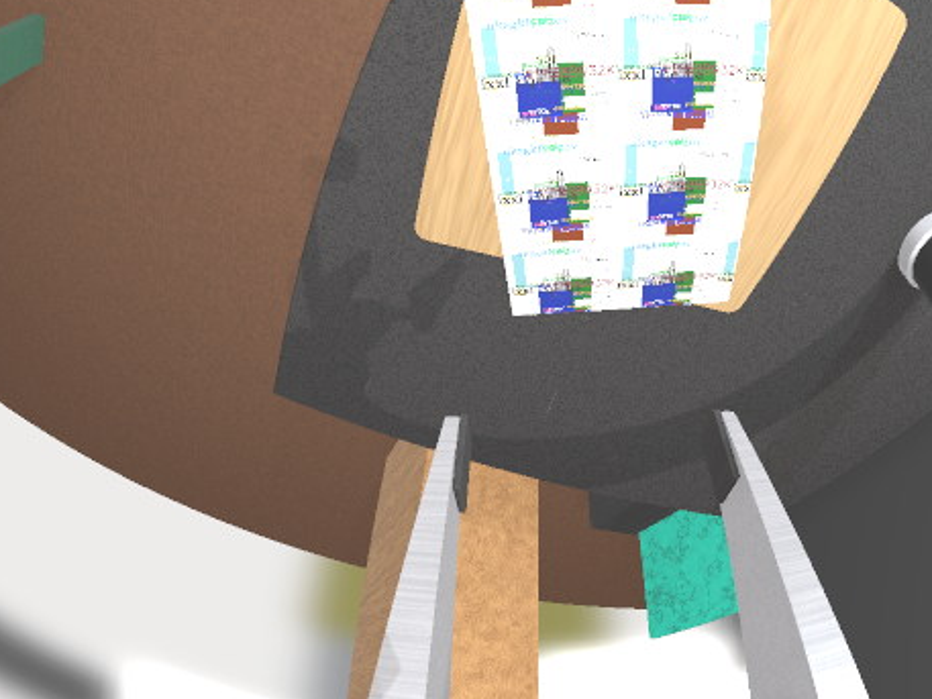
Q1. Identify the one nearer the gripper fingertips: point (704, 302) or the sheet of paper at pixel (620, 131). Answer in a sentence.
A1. From the fingertips, the nearer of point (704, 302) and the sheet of paper is the sheet of paper.

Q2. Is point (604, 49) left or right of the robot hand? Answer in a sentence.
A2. Compared with the jaws, point (604, 49) is off to the right.

